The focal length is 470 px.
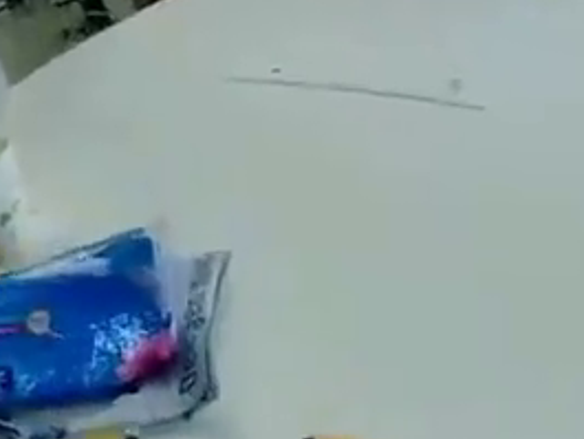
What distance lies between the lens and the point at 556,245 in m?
0.259

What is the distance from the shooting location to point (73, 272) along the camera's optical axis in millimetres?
239

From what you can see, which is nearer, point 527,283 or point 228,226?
point 527,283

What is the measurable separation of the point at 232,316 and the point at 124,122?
1.003 feet

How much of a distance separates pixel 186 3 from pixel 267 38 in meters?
0.396

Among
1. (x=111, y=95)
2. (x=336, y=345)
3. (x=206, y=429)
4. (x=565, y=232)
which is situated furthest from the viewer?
(x=111, y=95)

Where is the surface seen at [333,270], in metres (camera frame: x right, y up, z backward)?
(0.025, -0.029, -0.270)

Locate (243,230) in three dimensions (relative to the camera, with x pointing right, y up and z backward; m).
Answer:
(-0.032, -0.007, -0.308)

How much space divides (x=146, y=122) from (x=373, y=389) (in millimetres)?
363

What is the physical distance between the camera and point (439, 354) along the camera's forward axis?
21.8 centimetres

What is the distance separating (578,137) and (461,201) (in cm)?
15.2

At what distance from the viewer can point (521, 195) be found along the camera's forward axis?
29.8 centimetres

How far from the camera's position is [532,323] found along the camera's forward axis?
0.222 metres

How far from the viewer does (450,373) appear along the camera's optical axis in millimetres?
209

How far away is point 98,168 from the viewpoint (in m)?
0.402

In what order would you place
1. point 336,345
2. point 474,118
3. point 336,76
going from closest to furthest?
point 336,345
point 474,118
point 336,76

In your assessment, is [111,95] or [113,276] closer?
[113,276]

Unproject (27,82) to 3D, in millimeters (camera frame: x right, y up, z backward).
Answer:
(-447, 243, -686)

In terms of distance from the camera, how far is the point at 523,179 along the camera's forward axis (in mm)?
311

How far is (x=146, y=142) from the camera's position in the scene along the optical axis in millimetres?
425

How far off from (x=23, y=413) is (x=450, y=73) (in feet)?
1.549

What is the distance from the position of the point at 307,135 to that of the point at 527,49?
1.071ft

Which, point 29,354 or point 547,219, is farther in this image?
point 547,219
